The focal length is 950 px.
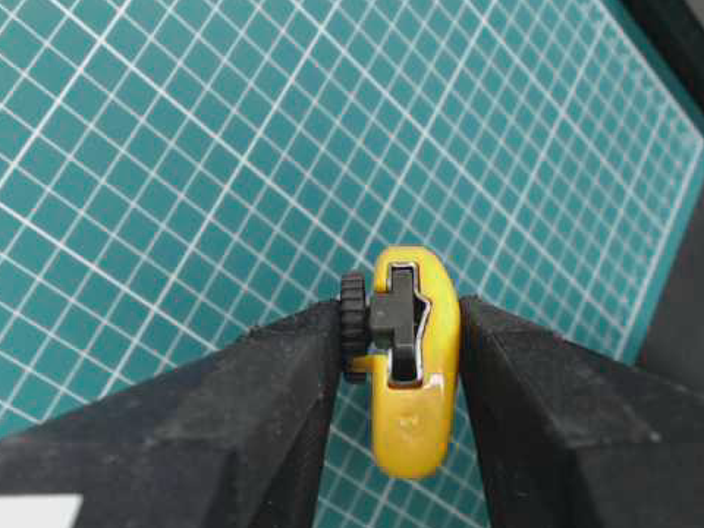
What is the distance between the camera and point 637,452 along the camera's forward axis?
0.086 meters

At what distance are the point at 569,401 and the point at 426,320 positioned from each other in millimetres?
40

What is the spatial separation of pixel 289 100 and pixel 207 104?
0.086 ft

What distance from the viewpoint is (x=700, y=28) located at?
14.65 inches

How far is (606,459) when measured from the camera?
86 mm

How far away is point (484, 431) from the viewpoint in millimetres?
137

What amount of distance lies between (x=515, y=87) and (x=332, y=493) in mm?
151

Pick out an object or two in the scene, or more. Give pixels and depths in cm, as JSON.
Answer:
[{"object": "cutter", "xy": [411, 396], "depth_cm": 13.6}]

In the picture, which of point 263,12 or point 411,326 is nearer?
point 411,326

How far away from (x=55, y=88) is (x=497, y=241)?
155 mm

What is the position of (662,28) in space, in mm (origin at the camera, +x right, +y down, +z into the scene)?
(124, -94, 379)

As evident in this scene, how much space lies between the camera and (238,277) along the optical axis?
266 mm

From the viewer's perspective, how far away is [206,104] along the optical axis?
0.259 m

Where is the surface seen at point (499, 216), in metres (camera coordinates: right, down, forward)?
(0.050, -0.016, 0.326)

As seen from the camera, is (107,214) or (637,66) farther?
(637,66)

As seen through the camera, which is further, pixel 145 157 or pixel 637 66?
pixel 637 66

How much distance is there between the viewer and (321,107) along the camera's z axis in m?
0.281

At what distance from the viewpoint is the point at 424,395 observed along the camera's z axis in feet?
0.445
